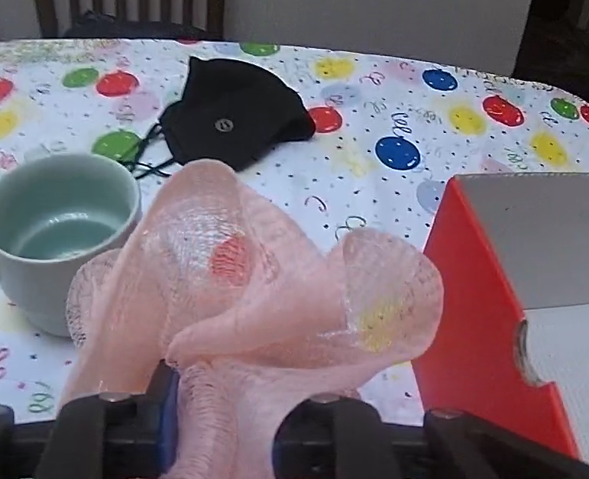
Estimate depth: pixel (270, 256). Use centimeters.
Around 13.4 cm.
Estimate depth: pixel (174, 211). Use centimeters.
Around 13.8 cm.
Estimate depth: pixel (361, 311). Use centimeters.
Around 13.1 cm.
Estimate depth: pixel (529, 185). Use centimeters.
Around 27.2 cm.
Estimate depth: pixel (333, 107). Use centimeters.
Around 49.5 cm.
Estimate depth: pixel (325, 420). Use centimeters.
Around 9.8 cm.
